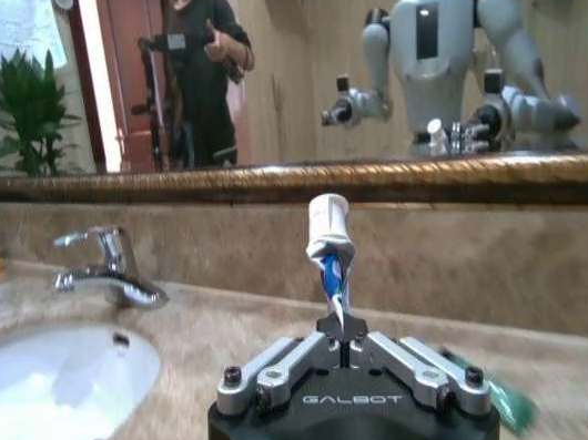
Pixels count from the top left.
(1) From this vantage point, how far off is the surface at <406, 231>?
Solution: 50.8 centimeters
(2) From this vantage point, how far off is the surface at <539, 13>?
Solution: 226.6 centimeters
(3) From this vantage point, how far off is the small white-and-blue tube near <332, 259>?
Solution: 23.4 centimeters
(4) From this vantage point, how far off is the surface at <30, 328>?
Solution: 74.1 centimeters
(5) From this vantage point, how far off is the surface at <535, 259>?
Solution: 43.4 centimeters
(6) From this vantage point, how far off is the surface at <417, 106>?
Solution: 121.1 centimeters
